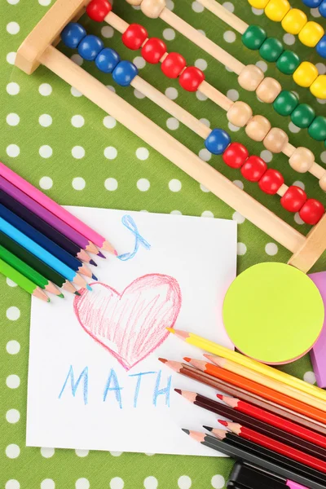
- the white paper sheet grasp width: 10.2 cm
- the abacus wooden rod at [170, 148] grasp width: 1.0 cm
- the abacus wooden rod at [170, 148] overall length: 16.3 cm
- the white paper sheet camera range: 48.4 cm
